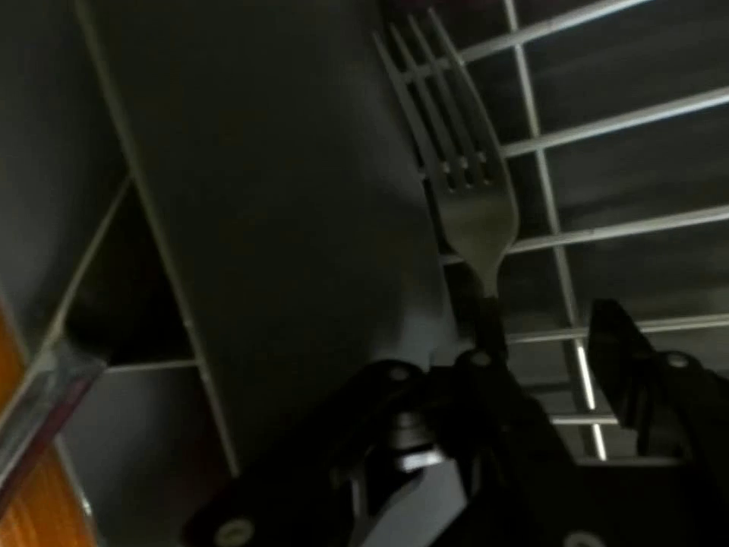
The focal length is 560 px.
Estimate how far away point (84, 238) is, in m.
0.135
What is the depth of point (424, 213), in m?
0.181
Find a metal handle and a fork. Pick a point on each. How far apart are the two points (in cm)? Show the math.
Metal handle: at (64, 371), depth ~ 12.4 cm
Fork: at (472, 194), depth ~ 18.0 cm
Gap in the image plane ~ 10.5 cm
Depth gap = 18.0 - 12.4 = 5.6 cm
Straight-line distance = sqrt(gap in the image plane**2 + depth gap**2) = sqrt(10.5**2 + 5.6**2) = 11.9 cm
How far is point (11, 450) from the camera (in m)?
0.117
